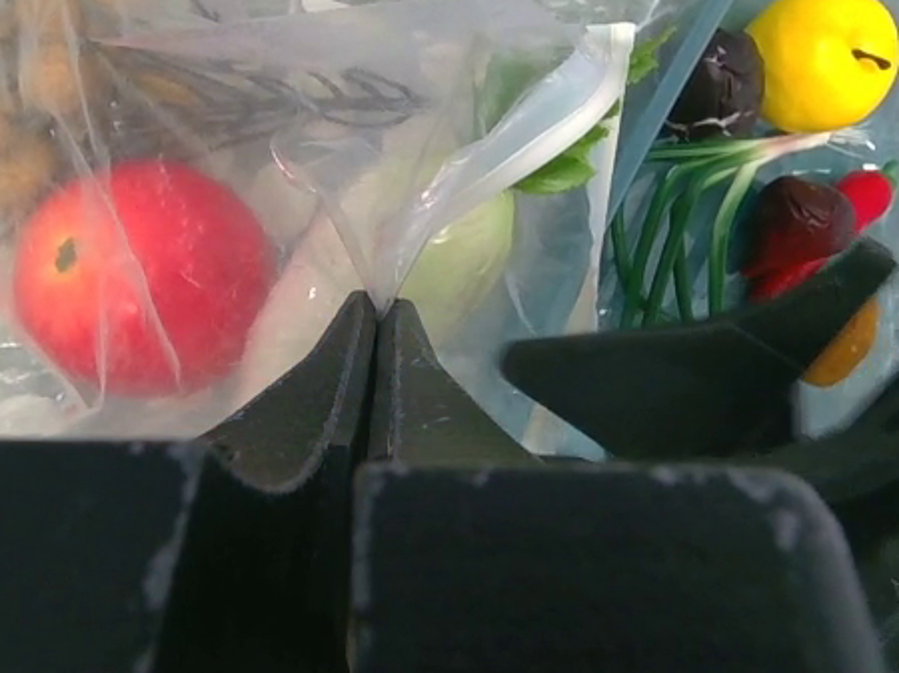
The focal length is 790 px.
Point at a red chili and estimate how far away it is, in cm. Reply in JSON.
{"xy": [868, 196], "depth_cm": 45.8}
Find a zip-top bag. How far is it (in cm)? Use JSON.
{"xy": [180, 38], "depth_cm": 31.0}
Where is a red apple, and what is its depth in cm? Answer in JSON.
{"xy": [140, 276], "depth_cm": 26.1}
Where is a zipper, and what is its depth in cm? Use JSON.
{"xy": [560, 118], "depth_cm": 17.3}
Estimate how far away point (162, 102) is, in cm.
30.1
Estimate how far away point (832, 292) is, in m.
0.224
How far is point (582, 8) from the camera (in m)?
0.403
